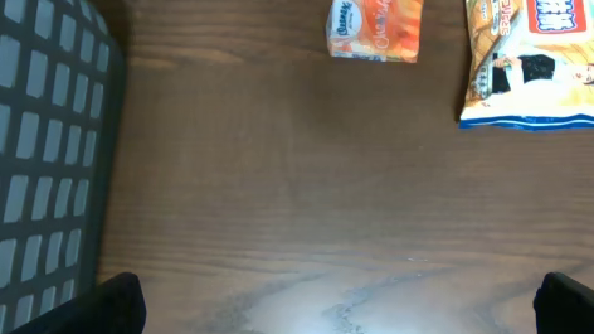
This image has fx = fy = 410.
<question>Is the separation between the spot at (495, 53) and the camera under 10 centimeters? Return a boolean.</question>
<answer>false</answer>
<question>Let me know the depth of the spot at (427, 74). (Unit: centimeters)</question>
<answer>33.6</answer>
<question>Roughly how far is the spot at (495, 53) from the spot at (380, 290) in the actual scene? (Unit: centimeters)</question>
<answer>20.7</answer>
